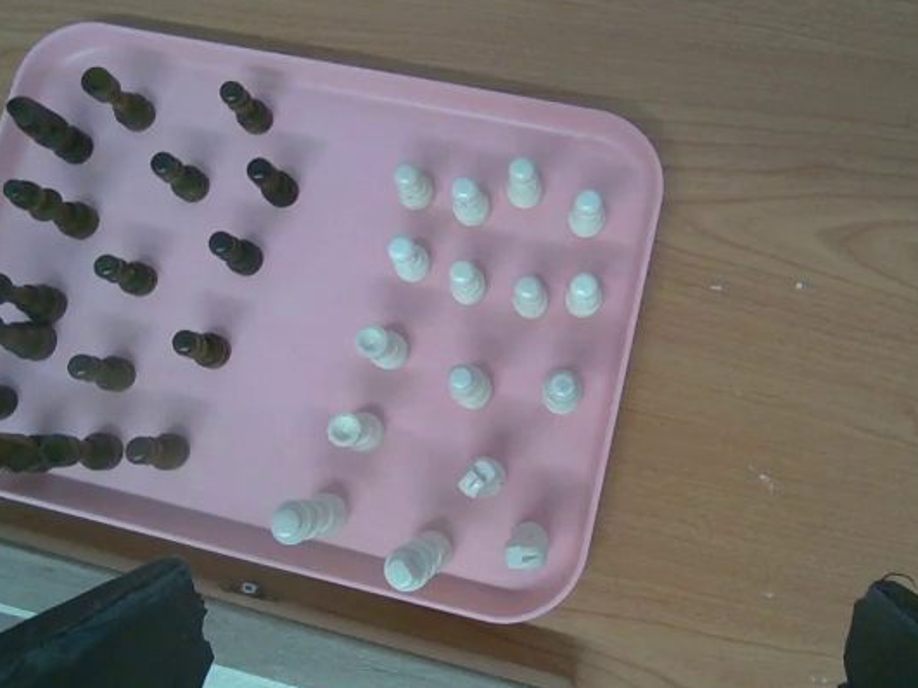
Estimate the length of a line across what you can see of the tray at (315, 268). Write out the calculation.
Actual size ≈ 22.0 cm
Edges: (242, 557), (345, 67)
Size in pixels = √((345 - 242)² + (557 - 67)²) = 501 px
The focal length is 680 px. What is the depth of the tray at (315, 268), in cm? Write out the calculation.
Depth = focal length · actual size / size in pixels = 680 · 22.0 / 501 = 29.9 cm
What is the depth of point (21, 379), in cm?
30.3
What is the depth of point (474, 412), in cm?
29.2
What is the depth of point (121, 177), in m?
0.312
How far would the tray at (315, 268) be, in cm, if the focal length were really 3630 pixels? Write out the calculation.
Depth = focal length · actual size / size in pixels = 3630 · 22.0 / 501 = 159.4 cm
